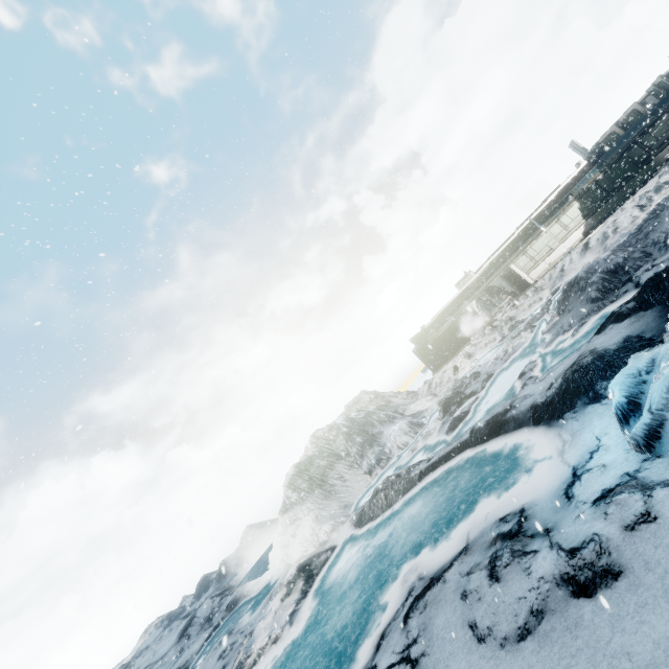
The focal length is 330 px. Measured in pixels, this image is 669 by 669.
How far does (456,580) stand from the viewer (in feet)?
27.0

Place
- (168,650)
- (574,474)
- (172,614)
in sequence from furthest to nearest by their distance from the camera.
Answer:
(172,614) → (168,650) → (574,474)

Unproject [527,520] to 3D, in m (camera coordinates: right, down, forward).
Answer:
(4.67, 4.49, 8.09)

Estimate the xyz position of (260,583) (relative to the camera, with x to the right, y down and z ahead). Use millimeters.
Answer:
(-6327, 21404, 28719)

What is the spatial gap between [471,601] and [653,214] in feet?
61.4

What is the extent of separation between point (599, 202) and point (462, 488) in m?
28.5

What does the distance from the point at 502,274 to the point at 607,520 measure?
31.2 meters

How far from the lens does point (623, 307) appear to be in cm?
1216

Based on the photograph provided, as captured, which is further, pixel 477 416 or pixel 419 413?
pixel 419 413

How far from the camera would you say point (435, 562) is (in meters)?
10.2

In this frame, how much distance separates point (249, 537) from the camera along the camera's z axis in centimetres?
5203

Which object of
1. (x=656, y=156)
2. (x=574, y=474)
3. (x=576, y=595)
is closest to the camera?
(x=576, y=595)

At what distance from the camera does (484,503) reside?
1085 cm

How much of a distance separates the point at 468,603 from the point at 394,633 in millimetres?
2742

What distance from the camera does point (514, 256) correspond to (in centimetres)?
3266

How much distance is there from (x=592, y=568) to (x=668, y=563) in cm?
113

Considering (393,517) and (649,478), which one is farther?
(393,517)

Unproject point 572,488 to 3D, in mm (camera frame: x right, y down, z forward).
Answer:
(5474, 3549, 7699)

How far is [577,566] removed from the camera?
5816 mm

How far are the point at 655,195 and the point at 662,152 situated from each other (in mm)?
5910

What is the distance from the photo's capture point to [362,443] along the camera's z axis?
1166 inches

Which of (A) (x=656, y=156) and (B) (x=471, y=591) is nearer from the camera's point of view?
(B) (x=471, y=591)

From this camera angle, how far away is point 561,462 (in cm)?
910
